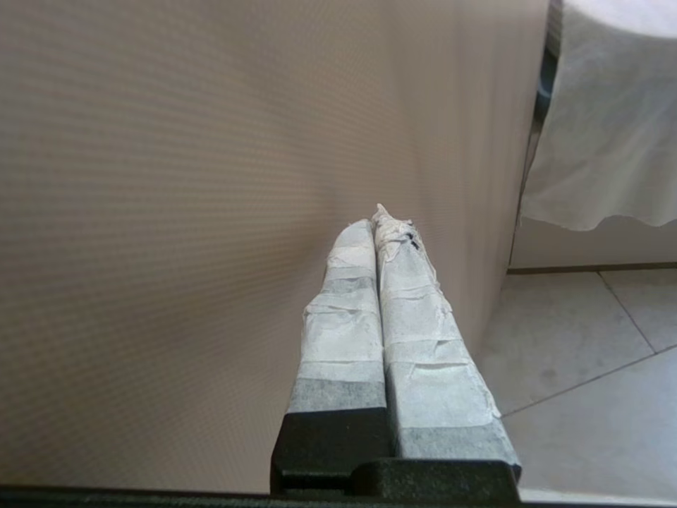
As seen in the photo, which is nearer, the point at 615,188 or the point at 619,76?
the point at 619,76

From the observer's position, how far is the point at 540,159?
19.96 inches

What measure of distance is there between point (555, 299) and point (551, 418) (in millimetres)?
208

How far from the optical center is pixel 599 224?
626 mm

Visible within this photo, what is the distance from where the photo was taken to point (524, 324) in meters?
0.806

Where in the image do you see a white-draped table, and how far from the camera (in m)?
(659, 142), 0.468 m

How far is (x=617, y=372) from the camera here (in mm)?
731

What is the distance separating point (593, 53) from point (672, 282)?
54.6cm

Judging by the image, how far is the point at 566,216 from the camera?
603 mm

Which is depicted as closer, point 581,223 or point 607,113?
point 607,113

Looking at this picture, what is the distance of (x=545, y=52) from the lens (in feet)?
1.384

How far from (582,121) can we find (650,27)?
0.094m

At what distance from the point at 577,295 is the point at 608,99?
46.4 centimetres

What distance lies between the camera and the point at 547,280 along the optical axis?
0.827 metres

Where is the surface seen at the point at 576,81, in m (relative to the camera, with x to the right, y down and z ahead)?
(0.226, -0.163, 0.424)

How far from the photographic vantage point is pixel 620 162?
19.68 inches

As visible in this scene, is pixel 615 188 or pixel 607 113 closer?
pixel 607 113

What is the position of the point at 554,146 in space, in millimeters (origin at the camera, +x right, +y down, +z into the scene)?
(236, -117, 489)
